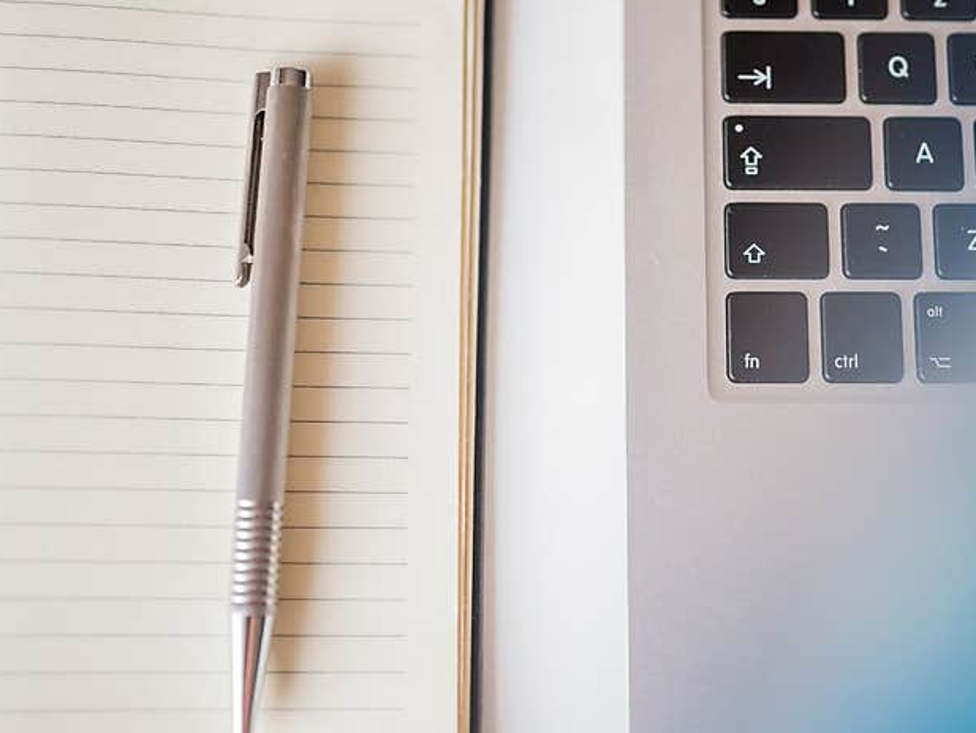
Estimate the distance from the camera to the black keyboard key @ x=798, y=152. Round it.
roughly 27 centimeters

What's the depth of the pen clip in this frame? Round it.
roughly 27 centimeters

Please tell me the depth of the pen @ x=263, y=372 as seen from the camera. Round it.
roughly 26 centimeters

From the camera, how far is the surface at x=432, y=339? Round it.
roughly 27 centimeters

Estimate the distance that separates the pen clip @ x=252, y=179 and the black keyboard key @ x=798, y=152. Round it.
roughly 11 centimeters

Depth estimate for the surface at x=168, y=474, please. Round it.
roughly 27 centimeters

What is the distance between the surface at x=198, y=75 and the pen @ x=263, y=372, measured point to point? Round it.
roughly 7 centimeters

